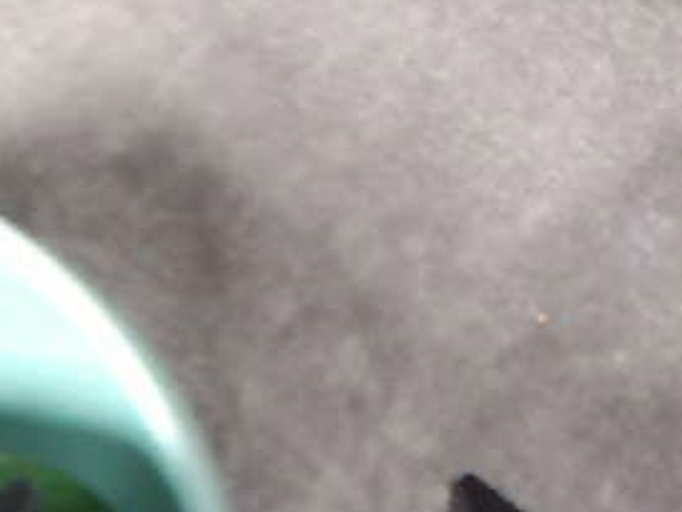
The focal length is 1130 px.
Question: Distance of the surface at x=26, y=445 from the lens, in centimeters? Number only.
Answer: 17

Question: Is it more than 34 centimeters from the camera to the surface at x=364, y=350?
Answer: nope

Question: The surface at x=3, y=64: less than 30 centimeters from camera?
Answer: yep

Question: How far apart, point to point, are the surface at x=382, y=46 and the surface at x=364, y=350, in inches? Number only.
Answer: 2

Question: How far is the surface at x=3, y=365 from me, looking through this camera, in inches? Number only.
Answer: 6

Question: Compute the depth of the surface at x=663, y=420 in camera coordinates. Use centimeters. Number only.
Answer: 17

